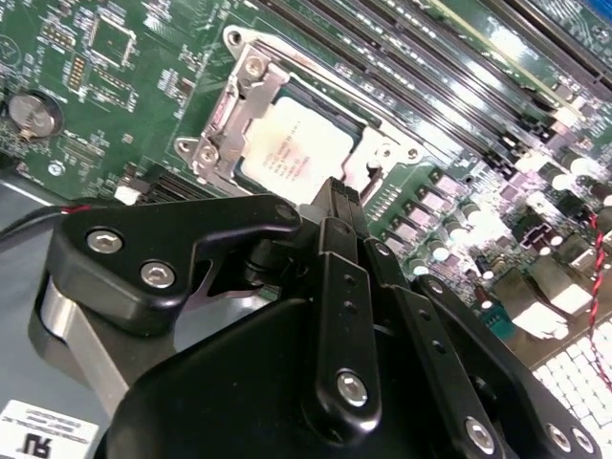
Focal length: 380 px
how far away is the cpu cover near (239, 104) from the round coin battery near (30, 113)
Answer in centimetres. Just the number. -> 9.8
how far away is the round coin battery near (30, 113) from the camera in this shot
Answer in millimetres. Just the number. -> 172
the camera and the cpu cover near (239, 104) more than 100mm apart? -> yes
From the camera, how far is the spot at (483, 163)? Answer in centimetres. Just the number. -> 17.9
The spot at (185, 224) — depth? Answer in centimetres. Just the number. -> 8.9
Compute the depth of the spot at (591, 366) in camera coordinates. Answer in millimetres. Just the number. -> 175
